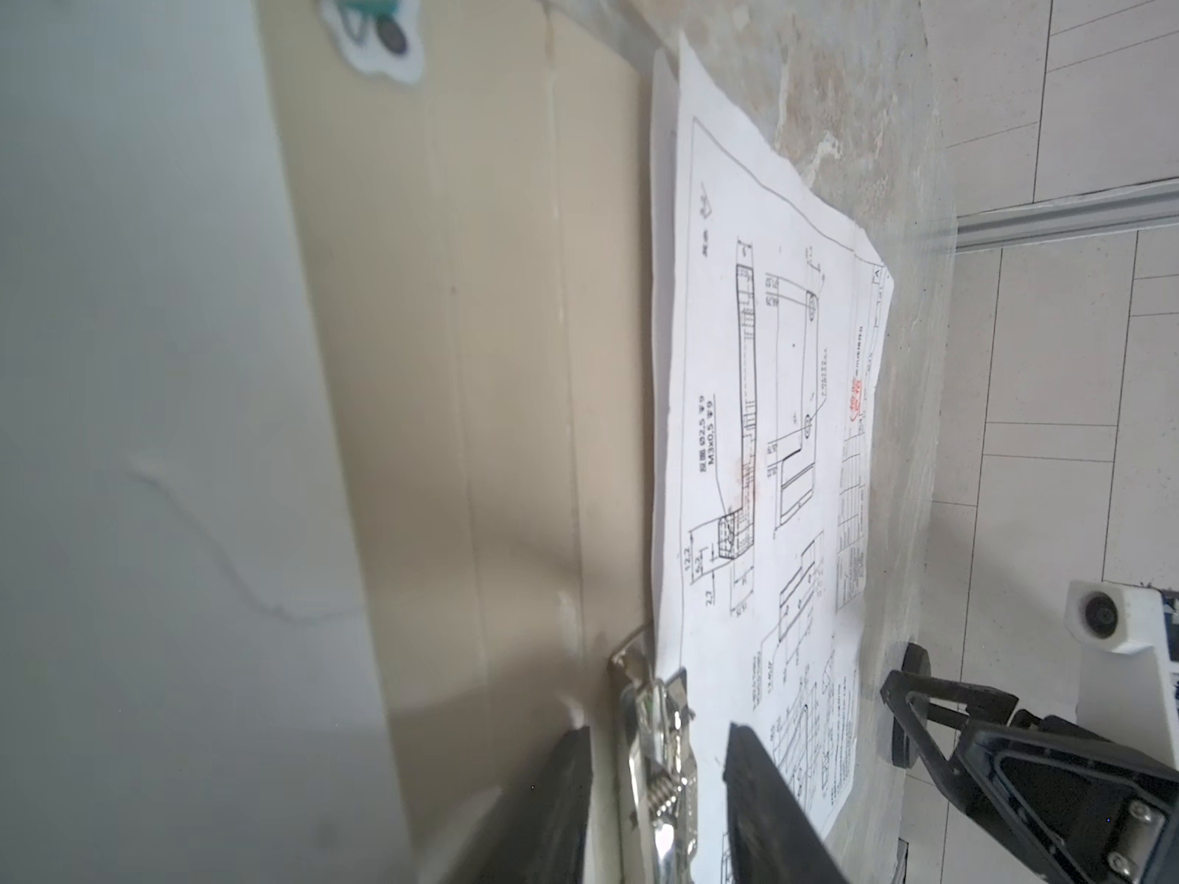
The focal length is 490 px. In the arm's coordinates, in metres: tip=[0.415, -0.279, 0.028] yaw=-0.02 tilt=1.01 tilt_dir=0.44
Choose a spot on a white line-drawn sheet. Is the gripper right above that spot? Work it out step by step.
White line-drawn sheet: pixel (769, 317)
Where the gripper would land: (592, 725)
Error right in the picture ≈ 0.077 m
Error up in the picture ≈ 0.091 m
Picture right, in the arm's axes = (cos(yaw), sin(yaw)) = (cos(-0.02), sin(-0.02)) = (1.000, -0.020)
Picture up, in the arm's axes = (-sin(yaw), cos(yaw)) = (0.020, 1.000)
Move = error right · picture right + error up · picture up = 0.077 · (1.000, -0.020) + 0.091 · (0.020, 1.000) = (0.079, 0.089) m
Target = tip + move = (0.415, -0.279) + (0.079, 0.089) = (0.494, -0.190) m
Distance to move = √(0.079² + 0.089²) = 0.119 m
Lined up (within 0.02 m)? 0.119 ≥ 0.02, so no
